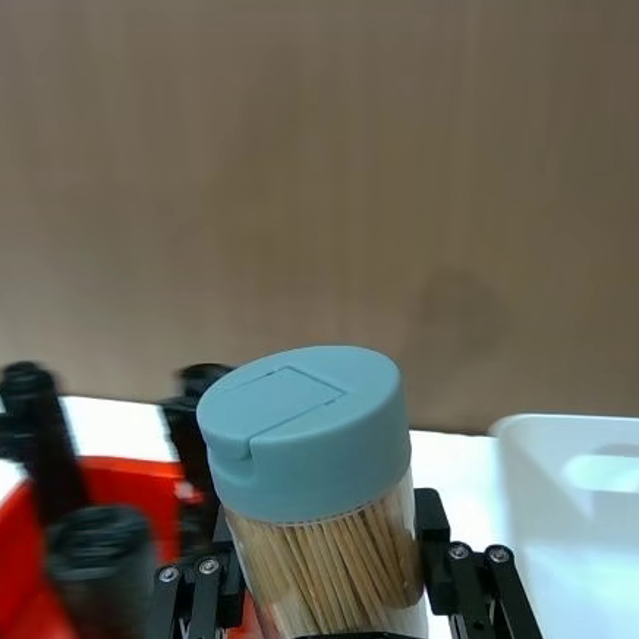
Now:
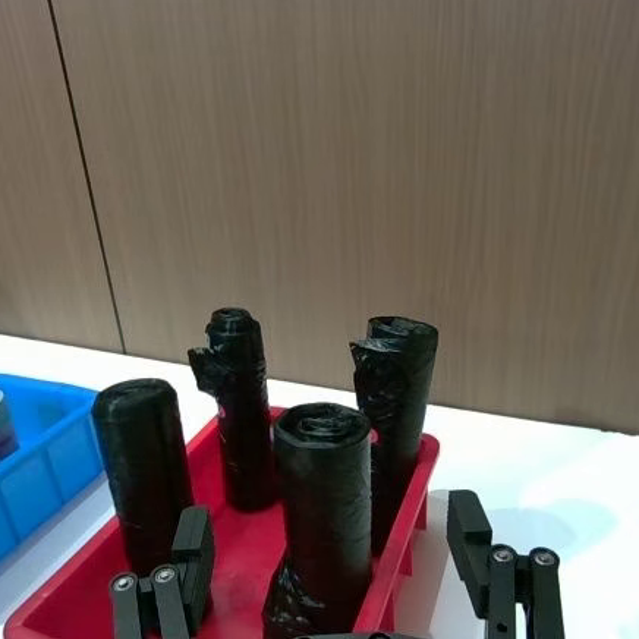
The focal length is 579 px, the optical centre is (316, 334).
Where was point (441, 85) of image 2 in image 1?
[257, 88]
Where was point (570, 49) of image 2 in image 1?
[386, 54]
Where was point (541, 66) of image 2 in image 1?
[358, 71]
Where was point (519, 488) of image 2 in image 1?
hidden
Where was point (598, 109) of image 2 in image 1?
[418, 118]
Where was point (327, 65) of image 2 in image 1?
[128, 60]
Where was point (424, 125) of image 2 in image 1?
[242, 130]
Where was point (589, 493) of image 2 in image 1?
hidden
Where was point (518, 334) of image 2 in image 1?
[358, 345]
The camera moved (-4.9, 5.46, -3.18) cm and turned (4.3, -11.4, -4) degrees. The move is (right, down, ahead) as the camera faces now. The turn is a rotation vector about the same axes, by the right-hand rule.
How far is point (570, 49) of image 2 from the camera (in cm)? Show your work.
Same point in image 1: (386, 54)
Lens distortion: small
With the camera's turn undone = (386, 54) rotated by (-4.3, 11.4, 4) degrees = (522, 104)
Parallax in y = 104 - 49 = 55 px
Pixels from centre = 104 - 334 = -230 px
Depth = (focal length * move down - pixels from centre * move ahead) / parallax = (579 * 5.46 - (-230) * (-3.18)) / 55 = (3161.34 - 731.4) / 55 = 2429.94 / 55 = 44.2 cm
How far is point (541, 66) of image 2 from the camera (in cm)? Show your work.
Same point in image 1: (358, 71)
Lens distortion: small
With the camera's turn undone = (358, 71) rotated by (-4.3, 11.4, 4) degrees = (491, 121)
Parallax in y = 121 - 66 = 55 px
Pixels from centre = 121 - 334 = -213 px
Depth = (focal length * move down - pixels from centre * move ahead) / parallax = (579 * 5.46 - (-213) * (-3.18)) / 55 = (3161.34 - 677.34) / 55 = 2484 / 55 = 45.2 cm
